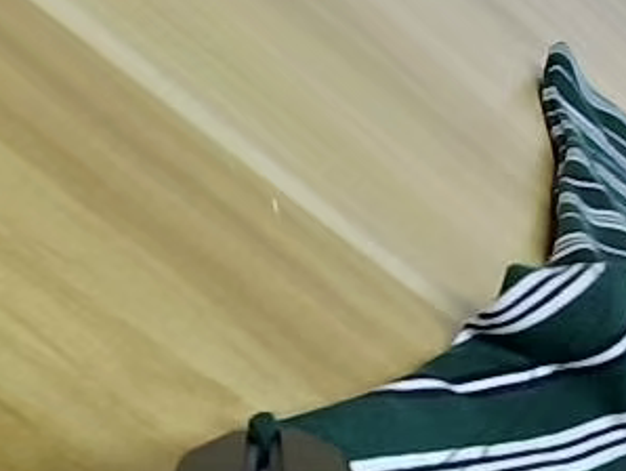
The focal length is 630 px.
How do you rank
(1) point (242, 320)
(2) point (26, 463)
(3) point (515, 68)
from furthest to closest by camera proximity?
(3) point (515, 68)
(1) point (242, 320)
(2) point (26, 463)

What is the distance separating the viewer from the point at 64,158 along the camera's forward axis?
12.8 centimetres

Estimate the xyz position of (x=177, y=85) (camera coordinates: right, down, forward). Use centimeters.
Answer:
(-3.4, -3.6, 16.5)

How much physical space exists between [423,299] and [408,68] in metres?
0.12

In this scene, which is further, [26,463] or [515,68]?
[515,68]

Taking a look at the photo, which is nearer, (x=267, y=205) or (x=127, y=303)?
(x=127, y=303)

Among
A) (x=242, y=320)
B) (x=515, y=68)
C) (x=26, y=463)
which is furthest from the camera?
(x=515, y=68)

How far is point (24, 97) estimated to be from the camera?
13.3 cm

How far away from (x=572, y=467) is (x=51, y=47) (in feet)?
0.47

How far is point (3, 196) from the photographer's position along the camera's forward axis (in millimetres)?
113

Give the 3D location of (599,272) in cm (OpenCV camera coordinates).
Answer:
(7.2, 1.0, 17.1)

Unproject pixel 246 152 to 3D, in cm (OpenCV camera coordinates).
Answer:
(-1.7, -2.0, 16.5)

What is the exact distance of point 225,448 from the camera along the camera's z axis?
88mm

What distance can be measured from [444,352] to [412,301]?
0.02 meters

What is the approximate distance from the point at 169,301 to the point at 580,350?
0.331 feet

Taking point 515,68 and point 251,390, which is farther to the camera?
point 515,68

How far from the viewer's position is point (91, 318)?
10.7 centimetres

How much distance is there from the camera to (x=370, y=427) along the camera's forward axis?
0.365ft

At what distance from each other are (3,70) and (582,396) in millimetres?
146

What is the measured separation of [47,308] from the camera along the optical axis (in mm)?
104

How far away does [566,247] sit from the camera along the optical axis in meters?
0.23

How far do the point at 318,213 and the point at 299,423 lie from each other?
0.07 metres

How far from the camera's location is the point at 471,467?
0.12 m
